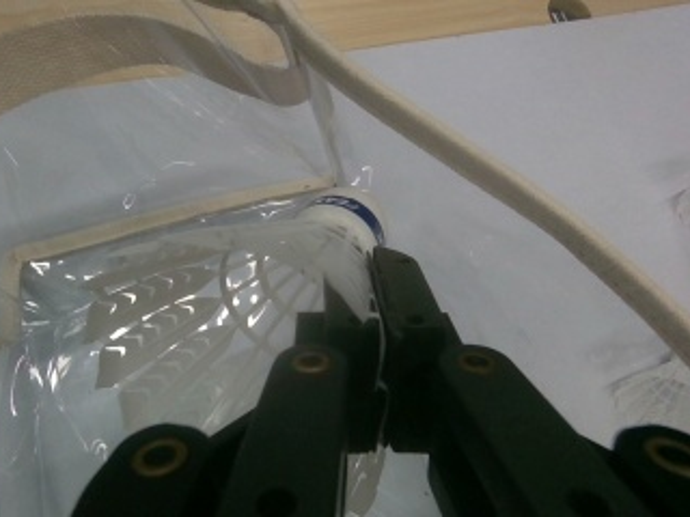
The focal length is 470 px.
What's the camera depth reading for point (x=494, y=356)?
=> 7.5 centimeters
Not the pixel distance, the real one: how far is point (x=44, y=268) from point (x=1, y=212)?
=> 4.2 centimeters
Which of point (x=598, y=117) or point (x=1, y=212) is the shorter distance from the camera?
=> Point (x=1, y=212)
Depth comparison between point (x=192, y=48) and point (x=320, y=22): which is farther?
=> Point (x=320, y=22)
